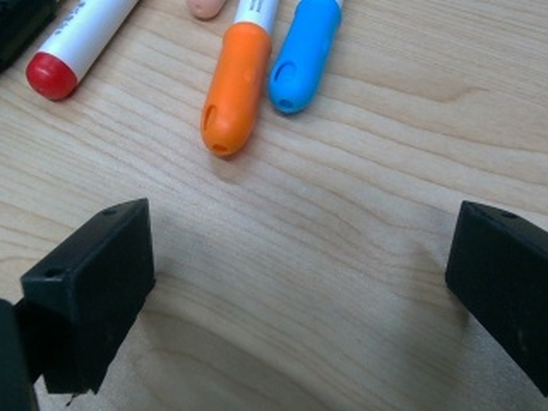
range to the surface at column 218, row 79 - 4.6 in
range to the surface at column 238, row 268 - 4.1 in
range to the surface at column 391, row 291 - 4.0 in
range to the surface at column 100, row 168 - 4.6 in
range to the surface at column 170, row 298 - 3.9 in
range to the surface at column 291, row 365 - 3.7 in
